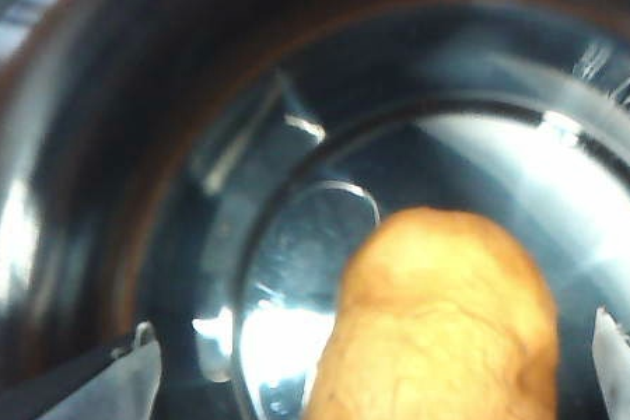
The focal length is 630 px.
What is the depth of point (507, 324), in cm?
11.8
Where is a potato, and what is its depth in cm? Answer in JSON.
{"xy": [429, 419], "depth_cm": 10.8}
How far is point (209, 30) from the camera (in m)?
0.15
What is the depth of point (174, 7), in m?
0.14
